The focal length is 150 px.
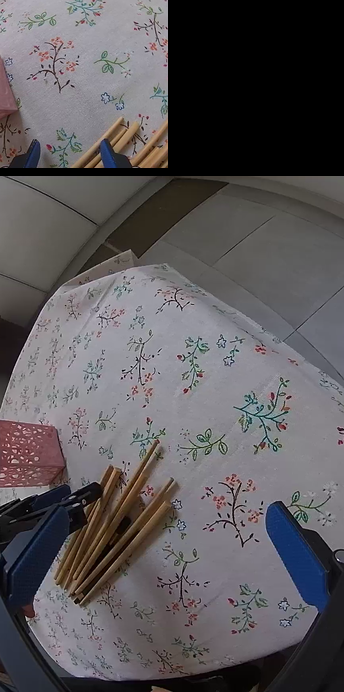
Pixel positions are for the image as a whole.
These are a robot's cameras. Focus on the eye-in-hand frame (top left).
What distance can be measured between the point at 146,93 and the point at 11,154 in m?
0.147

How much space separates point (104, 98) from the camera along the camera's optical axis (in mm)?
131

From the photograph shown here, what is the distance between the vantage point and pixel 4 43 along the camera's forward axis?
0.470 ft

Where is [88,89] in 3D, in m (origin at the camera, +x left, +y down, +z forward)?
(-0.004, 0.005, 0.133)

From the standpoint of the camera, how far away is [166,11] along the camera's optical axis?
154 millimetres

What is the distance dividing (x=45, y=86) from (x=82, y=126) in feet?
0.163

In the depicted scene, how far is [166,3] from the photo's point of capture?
158mm

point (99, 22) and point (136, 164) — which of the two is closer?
point (136, 164)

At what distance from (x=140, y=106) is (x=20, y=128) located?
116 millimetres

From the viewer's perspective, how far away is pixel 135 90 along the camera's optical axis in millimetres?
133

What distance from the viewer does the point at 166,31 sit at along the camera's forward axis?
5.82 inches

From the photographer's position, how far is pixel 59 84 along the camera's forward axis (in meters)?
0.133

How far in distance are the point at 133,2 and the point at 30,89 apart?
6.23 inches

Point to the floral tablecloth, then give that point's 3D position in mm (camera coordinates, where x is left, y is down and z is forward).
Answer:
[94, 47], at (-11, -37, 141)

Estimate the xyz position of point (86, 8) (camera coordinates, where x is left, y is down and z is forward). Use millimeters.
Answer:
(-4, -87, 151)

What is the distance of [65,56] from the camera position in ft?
0.456

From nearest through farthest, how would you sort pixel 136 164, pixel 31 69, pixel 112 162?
pixel 112 162
pixel 136 164
pixel 31 69

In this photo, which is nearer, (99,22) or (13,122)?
(13,122)
